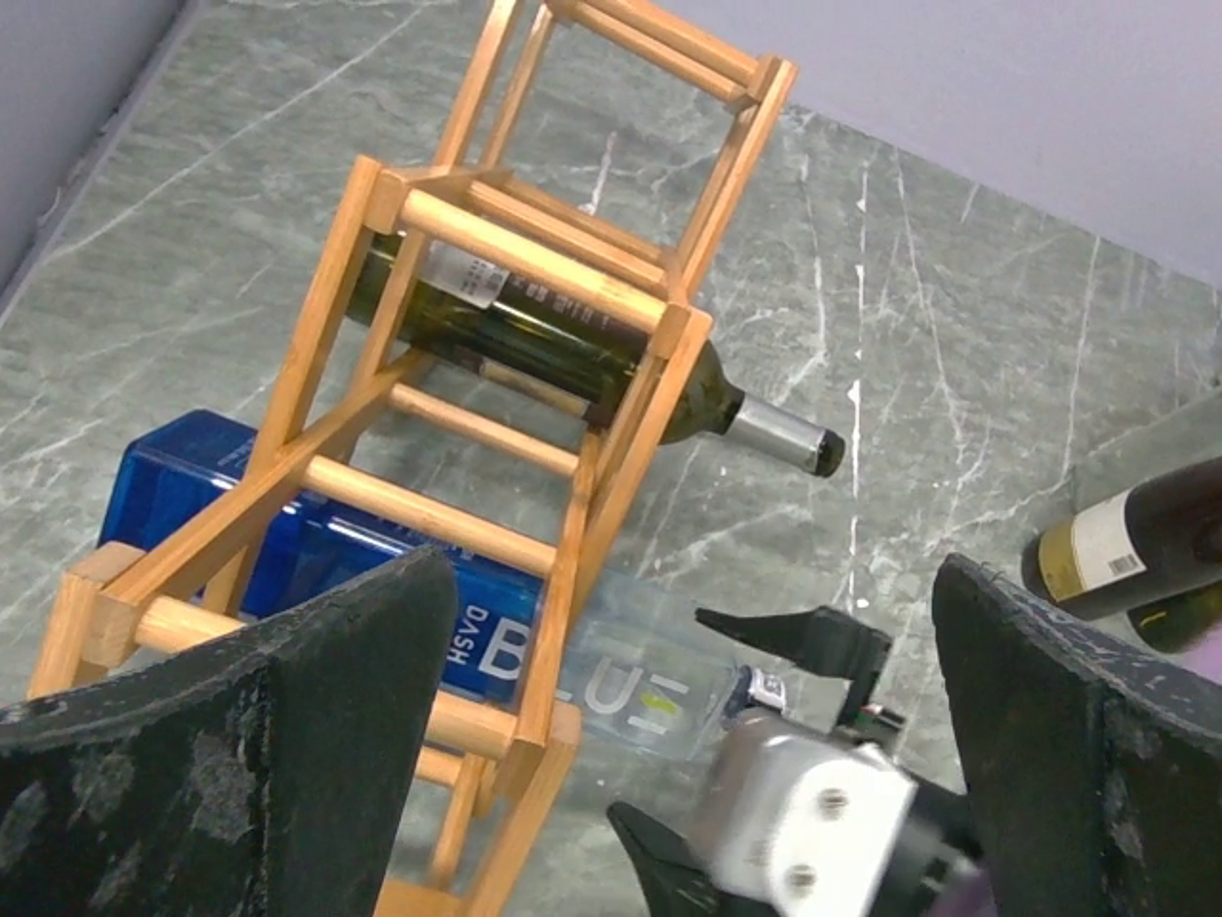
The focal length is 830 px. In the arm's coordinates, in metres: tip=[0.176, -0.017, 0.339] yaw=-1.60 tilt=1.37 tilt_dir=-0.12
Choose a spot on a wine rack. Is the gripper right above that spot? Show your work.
Wine rack: at (499, 753)
Going straight down, the gripper lands at: (553, 680)
Error right in the picture ~ -0.014 m
Error up in the picture ~ -0.022 m
Picture right, in the arm's axes = (cos(yaw), sin(yaw)) = (cos(-1.60), sin(-1.60)) = (-0.029, -1.000)
Picture up, in the arm's axes = (-sin(yaw), cos(yaw)) = (1.000, -0.029)
Move = error right * picture right + error up * picture up = -0.014 * (-0.029, -1.000) + (-0.022) * (1.000, -0.029) = (-0.022, 0.015) m
New position = tip + move = (0.176, -0.017) + (-0.022, 0.015) = (0.154, -0.002) m
Length of the move = sqrt((-0.022)**2 + 0.015**2) = 0.027 m
Lined up (within 0.02 m)? 0.027 >= 0.02, so no
